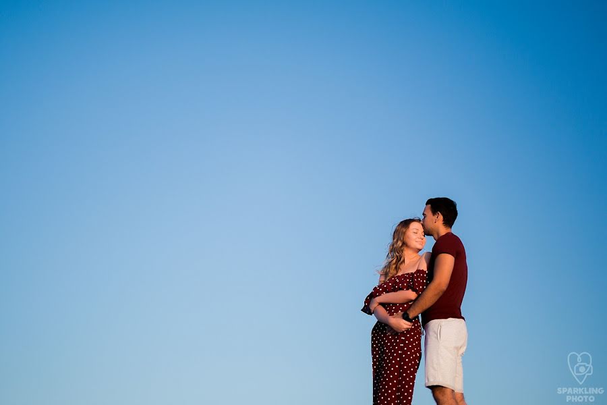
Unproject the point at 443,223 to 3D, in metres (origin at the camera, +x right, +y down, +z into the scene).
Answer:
(1.47, 0.22, 7.33)

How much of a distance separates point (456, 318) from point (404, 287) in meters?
0.70

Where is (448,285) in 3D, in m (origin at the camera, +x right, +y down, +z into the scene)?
(1.44, 0.83, 6.95)

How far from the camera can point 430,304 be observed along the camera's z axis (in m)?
6.82

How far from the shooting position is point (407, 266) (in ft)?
25.1

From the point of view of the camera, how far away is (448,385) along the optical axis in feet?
21.8

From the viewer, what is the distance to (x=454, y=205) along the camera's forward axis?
7.43 metres

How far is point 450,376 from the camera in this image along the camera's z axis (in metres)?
6.66

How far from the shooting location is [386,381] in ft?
23.4

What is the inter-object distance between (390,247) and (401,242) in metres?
0.15

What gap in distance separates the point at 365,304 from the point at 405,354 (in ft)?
2.71

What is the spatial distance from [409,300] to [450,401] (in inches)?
43.7

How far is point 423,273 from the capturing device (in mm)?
7336

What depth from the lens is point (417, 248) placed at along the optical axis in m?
7.70

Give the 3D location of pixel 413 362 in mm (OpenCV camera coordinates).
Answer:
(1123, 1624, 7125)

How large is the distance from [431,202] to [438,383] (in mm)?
1926

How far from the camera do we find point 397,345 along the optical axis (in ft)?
23.5

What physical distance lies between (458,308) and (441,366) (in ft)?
2.07
